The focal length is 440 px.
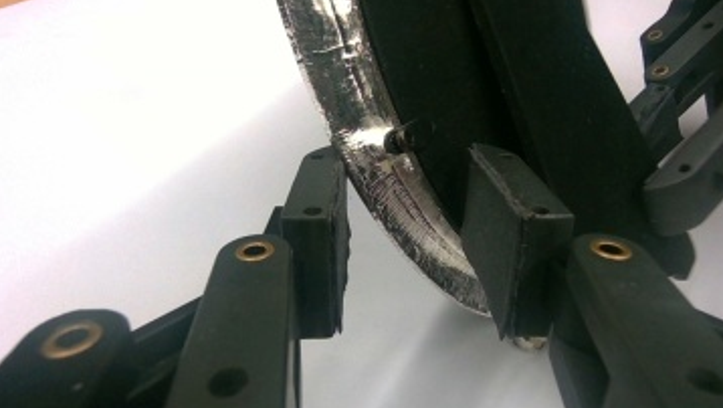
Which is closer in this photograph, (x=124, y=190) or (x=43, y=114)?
(x=124, y=190)

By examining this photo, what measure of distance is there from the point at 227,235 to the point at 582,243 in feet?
0.455

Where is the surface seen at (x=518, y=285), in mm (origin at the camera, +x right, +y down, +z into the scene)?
(29, 15, 79)

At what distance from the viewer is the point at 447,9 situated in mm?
105

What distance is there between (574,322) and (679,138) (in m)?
0.133

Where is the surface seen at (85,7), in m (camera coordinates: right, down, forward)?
(-0.190, -0.136, 0.308)

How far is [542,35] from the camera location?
120 mm

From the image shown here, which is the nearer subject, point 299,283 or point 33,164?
point 299,283

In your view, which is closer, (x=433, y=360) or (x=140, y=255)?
(x=433, y=360)

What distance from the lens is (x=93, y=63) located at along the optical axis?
0.260 m

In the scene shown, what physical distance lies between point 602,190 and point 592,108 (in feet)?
0.083

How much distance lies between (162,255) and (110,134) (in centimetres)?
8.4

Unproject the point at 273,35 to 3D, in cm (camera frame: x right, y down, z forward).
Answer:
(-5.8, -11.2, 29.4)

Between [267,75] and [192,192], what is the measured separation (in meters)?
0.098

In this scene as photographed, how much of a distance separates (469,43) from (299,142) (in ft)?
0.413

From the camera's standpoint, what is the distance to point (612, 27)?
1.066 ft

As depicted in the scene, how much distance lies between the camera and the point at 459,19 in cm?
10.6

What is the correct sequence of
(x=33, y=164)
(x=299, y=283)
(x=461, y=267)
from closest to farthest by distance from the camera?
(x=299, y=283)
(x=461, y=267)
(x=33, y=164)

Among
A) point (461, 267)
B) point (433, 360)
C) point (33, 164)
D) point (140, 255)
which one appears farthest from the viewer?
point (33, 164)

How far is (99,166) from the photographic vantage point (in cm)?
20.2

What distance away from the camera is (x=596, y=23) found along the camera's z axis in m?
0.329

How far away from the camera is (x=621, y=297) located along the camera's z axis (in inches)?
2.40

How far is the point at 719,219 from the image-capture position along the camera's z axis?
0.193 metres
